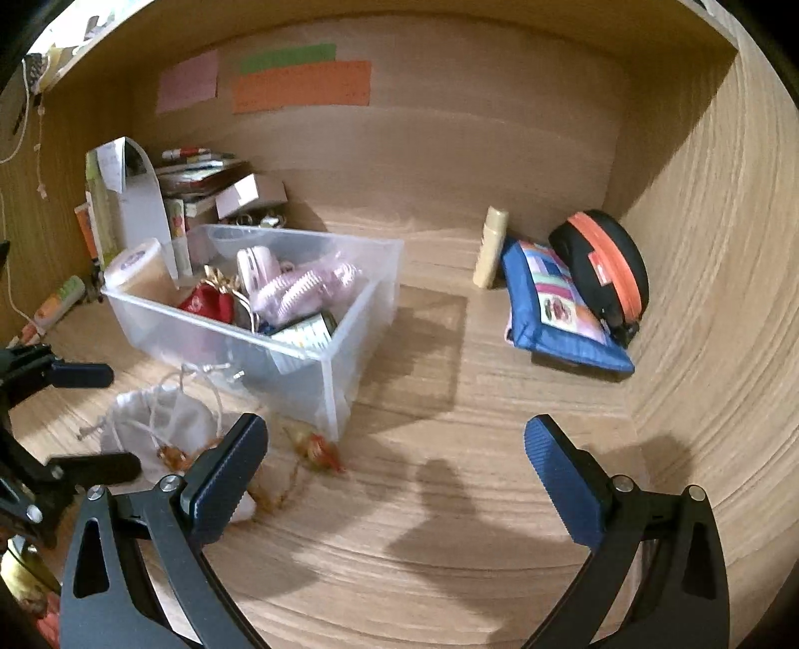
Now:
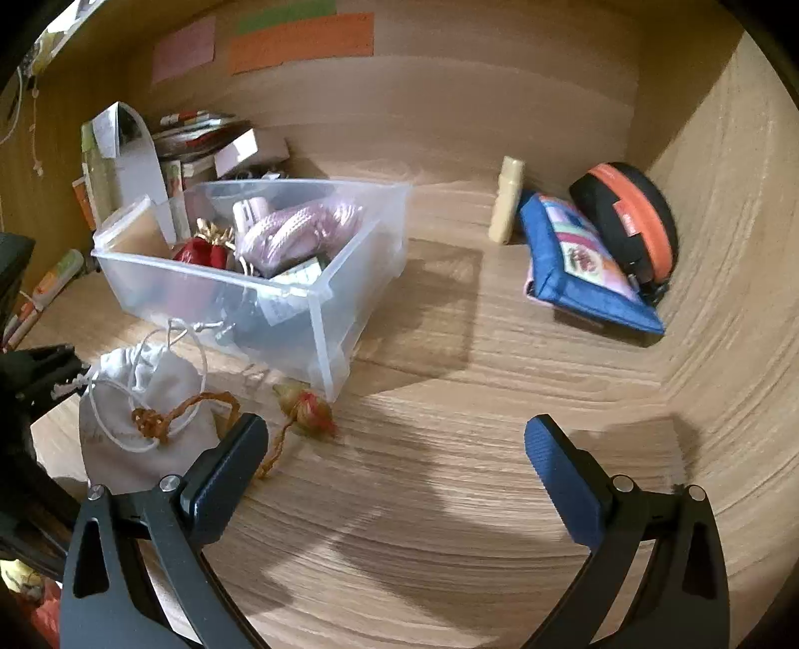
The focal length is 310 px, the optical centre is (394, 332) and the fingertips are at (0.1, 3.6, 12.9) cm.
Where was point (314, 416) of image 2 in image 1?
[323, 454]
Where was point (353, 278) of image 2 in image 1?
[355, 335]
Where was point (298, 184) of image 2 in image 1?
[299, 236]
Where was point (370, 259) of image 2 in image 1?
[369, 316]
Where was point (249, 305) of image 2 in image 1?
[261, 355]
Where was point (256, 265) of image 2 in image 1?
[266, 319]
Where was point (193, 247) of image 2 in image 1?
[202, 294]
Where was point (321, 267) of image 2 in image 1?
[326, 324]
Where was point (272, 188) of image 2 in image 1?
[272, 235]
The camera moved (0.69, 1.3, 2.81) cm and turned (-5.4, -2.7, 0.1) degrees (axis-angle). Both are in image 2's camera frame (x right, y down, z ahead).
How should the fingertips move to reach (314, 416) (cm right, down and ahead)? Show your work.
Match in image 1: (323, 454)
Lens distortion: small
With the camera's turn undone = (323, 454) rotated by (5.4, 2.7, -0.1) degrees = (340, 421)
Shift in x = 340 - 314 = 26 px
Pixels from centre = 340 - 394 = -54 px
Depth = (focal length * move right - pixels from centre * move ahead) / shift = (310 * 0.69 - (-54) * 2.81) / 26 = (213.9 - (-151.74)) / 26 = 365.64 / 26 = 14.1 cm
Right of the camera: about -3.8 cm
Down from the camera: about 4.0 cm
From the fingertips = (right, down, depth) - fingertips = (-3.8, 4.0, 14.1) - (0.1, 3.6, 12.9) = (-3.9, 0.4, 1.2) cm
Between the fingers? maybe
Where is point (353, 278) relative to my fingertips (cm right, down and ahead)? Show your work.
Match in image 1: (355, 335)
Lens distortion: small
With the camera's turn undone = (355, 335) rotated by (5.4, 2.7, -0.1) degrees = (370, 306)
Shift in y = 306 - 278 = 28 px
Pixels from centre = 306 - 332 = -26 px
Depth = (focal length * move down - pixels from centre * move ahead) / shift = (310 * 1.3 - (-26) * 2.81) / 28 = (403 - (-73.06)) / 28 = 476.06 / 28 = 17.0 cm
Right of the camera = (x - centre x) * depth / focal length = (353 - 394) * 17.0 / 310 = -2.2 cm
Down from the camera = (y - centre y) * depth / focal length = (278 - 332) * 17.0 / 310 = -3.0 cm
From the fingertips = (right, down, depth) - fingertips = (-2.2, -3.0, 17.0) - (0.1, 3.6, 12.9) = (-2.3, -6.6, 4.1) cm
Between the fingers? no
